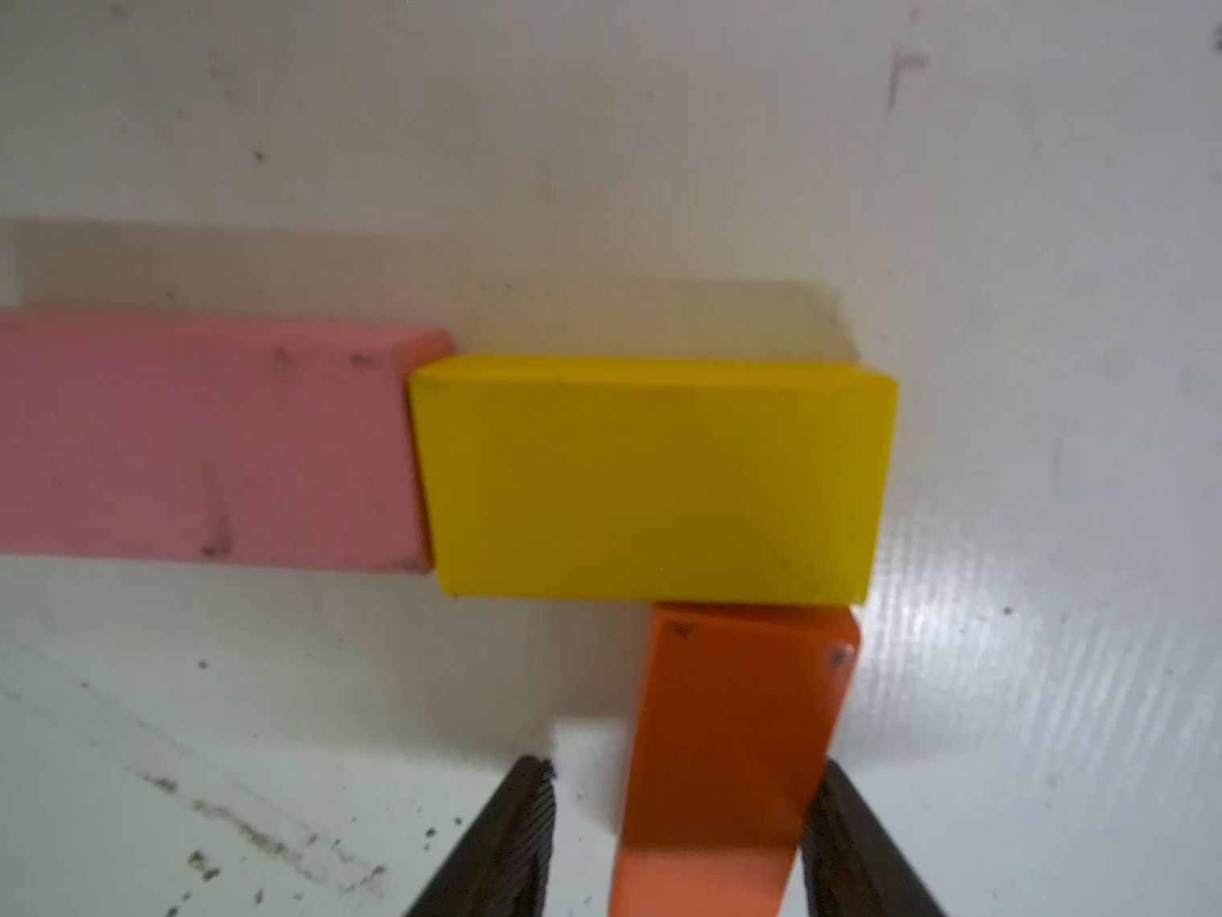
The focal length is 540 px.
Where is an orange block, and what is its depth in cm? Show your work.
Location: (727, 754)
Edges: (631, 753), (820, 783)
Size in the image = sqrt((820 - 631)^2 + (783 - 753)^2) = 191 px
Real size: about 2.9 cm
Depth = focal length * real size / size in the image = 540 * 2.9 / 191 = 8.2 cm
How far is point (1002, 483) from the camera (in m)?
0.080
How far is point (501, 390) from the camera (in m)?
0.063
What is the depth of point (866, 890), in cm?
6.5
